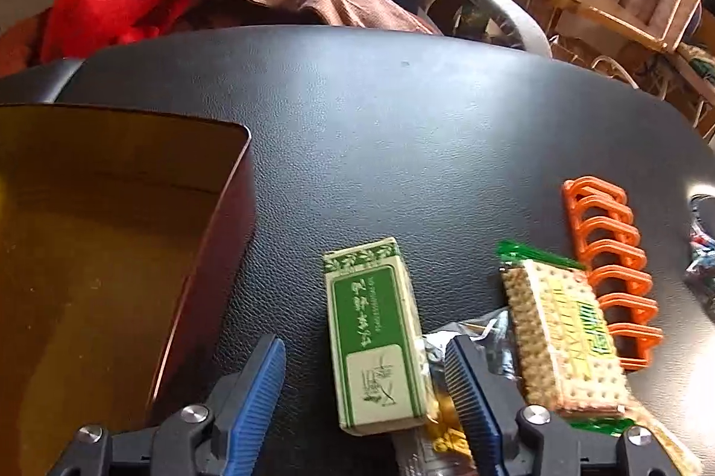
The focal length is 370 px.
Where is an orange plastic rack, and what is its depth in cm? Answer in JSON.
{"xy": [591, 196], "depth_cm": 21.5}
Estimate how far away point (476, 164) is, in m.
0.24
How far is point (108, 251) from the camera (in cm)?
15.5
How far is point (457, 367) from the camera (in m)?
0.10
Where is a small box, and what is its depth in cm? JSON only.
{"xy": [383, 387], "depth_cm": 11.2}
